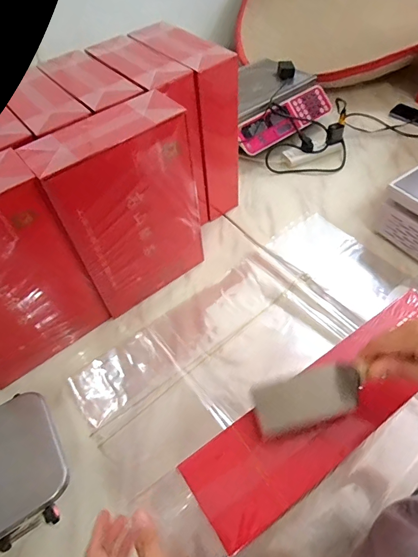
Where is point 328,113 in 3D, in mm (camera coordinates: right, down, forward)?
(355, -491, 1091)

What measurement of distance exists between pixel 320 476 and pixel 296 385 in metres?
0.087

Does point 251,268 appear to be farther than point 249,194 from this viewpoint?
No

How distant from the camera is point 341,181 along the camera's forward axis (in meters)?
0.967

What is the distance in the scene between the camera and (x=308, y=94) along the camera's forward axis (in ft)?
3.476

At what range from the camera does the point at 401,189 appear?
73.3 cm

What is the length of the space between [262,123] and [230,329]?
60.3cm

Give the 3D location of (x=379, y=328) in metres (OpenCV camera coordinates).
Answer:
(0.205, 0.061, 0.443)

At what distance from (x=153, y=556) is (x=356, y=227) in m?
0.772

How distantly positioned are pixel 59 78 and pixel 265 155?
1.784ft

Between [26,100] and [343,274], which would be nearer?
[26,100]

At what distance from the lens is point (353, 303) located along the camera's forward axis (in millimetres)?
724

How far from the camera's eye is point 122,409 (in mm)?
652

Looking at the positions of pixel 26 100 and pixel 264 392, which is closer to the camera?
pixel 264 392

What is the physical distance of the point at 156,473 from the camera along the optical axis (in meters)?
0.587

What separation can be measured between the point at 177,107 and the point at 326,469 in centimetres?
51.1

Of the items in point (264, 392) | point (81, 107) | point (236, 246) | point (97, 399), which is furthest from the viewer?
point (236, 246)

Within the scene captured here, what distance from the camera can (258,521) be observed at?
0.340 meters

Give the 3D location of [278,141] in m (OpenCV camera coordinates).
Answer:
(0.193, -0.380, 1.018)

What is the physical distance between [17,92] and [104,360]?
1.630 feet

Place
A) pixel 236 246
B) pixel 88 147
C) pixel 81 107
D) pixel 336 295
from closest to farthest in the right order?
pixel 88 147 < pixel 81 107 < pixel 336 295 < pixel 236 246

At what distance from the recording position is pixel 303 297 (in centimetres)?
75.0

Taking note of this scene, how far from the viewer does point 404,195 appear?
2.404 ft
